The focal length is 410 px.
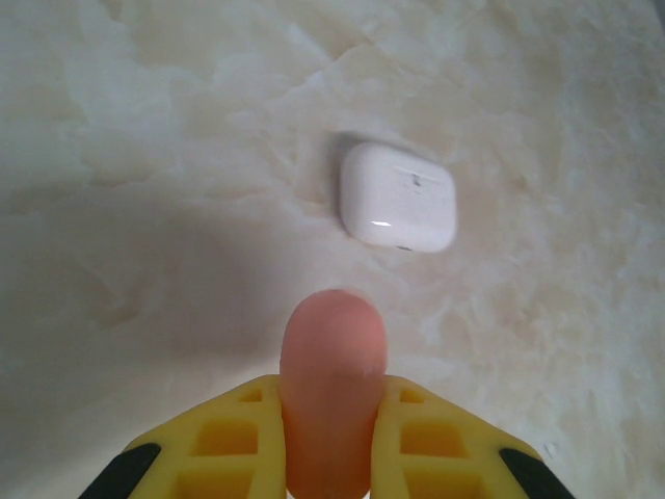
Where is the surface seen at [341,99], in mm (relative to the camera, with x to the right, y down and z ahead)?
(7, -73, 194)

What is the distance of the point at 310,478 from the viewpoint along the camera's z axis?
0.241 feet

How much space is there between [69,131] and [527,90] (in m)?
0.282

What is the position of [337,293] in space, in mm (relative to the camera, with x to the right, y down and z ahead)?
(2, 8, 83)

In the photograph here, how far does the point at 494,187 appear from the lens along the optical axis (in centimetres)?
24.0

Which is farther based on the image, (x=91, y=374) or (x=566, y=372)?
(x=566, y=372)

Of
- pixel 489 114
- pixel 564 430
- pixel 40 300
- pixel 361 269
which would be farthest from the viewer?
pixel 489 114

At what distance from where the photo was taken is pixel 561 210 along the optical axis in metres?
0.273

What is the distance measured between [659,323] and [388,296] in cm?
26.2

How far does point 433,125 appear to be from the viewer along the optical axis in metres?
0.224

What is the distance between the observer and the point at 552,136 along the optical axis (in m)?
0.287

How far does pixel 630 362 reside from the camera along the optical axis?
0.905 ft

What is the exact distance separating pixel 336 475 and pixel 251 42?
6.67 inches

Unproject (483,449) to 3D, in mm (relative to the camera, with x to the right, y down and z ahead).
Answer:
(24, 30, 62)

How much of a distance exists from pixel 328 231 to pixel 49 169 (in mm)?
101

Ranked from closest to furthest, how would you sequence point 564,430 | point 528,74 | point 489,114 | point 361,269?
point 361,269 → point 564,430 → point 489,114 → point 528,74

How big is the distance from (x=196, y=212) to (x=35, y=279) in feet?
0.174

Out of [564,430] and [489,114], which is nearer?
[564,430]

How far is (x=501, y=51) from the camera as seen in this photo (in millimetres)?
277

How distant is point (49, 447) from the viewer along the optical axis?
11.2 centimetres

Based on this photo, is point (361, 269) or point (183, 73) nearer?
point (183, 73)

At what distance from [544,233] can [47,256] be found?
0.856 feet

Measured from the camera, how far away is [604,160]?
1.057ft
